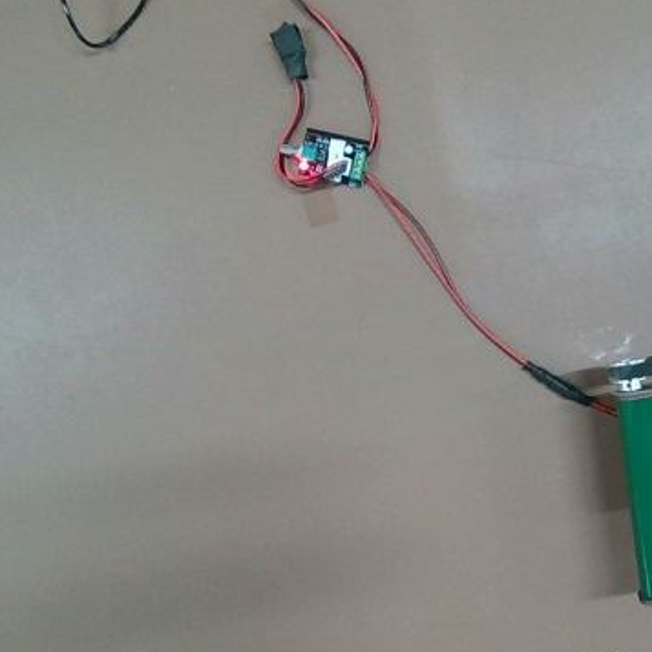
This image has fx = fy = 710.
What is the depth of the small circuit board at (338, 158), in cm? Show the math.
Real size ≈ 4.9 cm
Edge pixels: (303, 150), (367, 166)
Size in the image = √((367 - 303)² + (166 - 150)²) = 66 px
Depth = focal length × real size / size in the image = 710 × 4.9 / 66 = 52.7 cm
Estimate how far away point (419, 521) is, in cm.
57.7
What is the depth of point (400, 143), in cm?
53.7
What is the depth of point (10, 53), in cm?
53.0
